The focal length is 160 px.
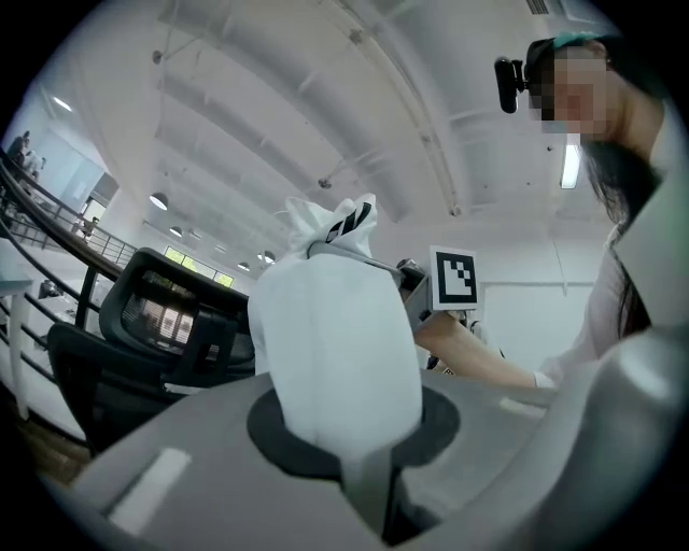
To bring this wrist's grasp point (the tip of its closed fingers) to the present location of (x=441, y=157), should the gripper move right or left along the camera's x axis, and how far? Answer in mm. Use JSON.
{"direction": "right", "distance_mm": 1250}

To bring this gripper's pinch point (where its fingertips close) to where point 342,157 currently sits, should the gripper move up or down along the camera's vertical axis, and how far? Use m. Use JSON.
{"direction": "up", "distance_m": 1.955}

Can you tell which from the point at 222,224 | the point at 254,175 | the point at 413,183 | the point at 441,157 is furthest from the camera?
the point at 222,224

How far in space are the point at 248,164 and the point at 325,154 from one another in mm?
1947

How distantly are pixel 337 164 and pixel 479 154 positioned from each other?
2.245 metres

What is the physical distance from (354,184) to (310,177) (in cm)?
100.0

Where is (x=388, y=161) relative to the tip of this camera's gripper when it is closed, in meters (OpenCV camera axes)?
(0.644, -1.887, 2.134)

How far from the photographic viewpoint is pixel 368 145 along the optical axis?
82.73 inches

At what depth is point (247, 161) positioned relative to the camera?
111.99 inches

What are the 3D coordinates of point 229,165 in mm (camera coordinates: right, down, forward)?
(-2809, -2671, 2934)

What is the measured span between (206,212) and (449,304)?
6.849 meters

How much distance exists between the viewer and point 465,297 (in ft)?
0.455

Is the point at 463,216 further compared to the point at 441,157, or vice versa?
the point at 463,216

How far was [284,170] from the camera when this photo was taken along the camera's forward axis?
2956 millimetres

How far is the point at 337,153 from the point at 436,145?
4.859 ft

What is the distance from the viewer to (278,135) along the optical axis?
223.7cm

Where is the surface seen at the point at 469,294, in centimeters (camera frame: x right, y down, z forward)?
(12.2, 1.8, 13.9)

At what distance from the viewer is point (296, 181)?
318.5 centimetres

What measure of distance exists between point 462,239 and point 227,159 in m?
5.141

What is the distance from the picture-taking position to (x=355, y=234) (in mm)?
162

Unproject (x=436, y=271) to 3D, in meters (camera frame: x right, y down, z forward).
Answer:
(0.085, -0.004, 0.144)

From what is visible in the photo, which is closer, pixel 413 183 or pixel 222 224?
pixel 413 183

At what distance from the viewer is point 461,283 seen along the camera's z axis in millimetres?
142

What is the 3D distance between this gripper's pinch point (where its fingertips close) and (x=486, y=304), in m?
2.815

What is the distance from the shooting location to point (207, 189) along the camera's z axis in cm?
352.1

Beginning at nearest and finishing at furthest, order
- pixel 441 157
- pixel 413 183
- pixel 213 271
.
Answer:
pixel 441 157 < pixel 413 183 < pixel 213 271

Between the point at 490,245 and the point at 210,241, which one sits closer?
the point at 490,245
